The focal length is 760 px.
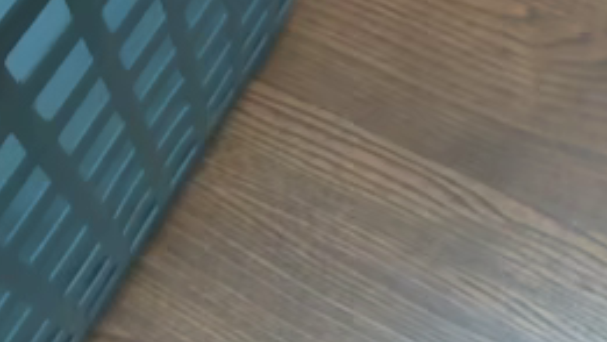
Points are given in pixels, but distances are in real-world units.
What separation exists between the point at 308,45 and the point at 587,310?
22.1 cm

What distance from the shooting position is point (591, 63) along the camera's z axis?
0.44 meters

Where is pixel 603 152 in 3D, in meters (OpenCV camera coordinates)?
(0.170, -0.011, 0.418)

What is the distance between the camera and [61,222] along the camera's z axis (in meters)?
0.28

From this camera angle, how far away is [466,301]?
38.7 cm

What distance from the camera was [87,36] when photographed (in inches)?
9.31

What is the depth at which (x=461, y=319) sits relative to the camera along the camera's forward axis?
38.3 cm

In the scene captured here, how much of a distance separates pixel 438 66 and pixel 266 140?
4.37 inches

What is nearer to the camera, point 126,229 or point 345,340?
point 126,229

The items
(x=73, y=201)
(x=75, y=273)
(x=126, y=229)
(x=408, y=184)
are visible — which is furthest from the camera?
(x=408, y=184)

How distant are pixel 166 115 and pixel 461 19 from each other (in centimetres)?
21.6

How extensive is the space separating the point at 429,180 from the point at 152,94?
0.18m

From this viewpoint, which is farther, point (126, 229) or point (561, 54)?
point (561, 54)

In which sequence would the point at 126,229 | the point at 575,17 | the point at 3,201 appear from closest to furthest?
the point at 3,201 → the point at 126,229 → the point at 575,17

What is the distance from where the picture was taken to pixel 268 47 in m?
0.43

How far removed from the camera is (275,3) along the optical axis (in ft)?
1.29

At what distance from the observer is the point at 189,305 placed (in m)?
0.40

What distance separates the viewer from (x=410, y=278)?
1.294 ft

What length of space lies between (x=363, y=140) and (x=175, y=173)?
4.46 inches

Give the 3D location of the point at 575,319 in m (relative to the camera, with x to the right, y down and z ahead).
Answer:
(0.142, 0.077, 0.379)

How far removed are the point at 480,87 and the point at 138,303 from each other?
0.23 meters

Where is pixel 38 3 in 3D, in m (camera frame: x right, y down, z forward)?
(-0.068, -0.043, 0.205)

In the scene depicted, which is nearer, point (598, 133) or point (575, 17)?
point (598, 133)
